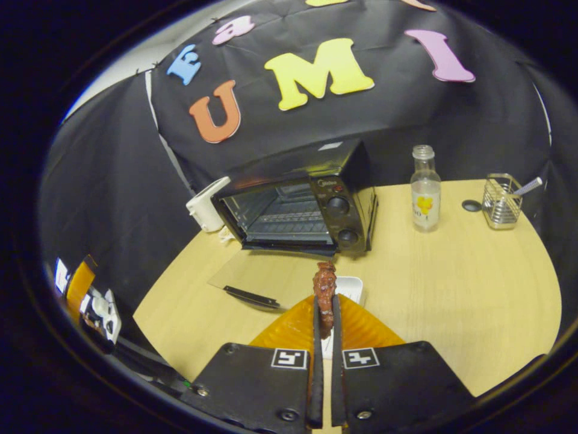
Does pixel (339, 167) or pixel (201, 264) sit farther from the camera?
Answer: pixel (201, 264)
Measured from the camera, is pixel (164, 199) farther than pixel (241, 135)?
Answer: yes
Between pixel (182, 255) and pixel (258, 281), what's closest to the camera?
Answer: pixel (258, 281)
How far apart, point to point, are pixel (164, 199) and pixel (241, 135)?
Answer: 59.9 centimetres
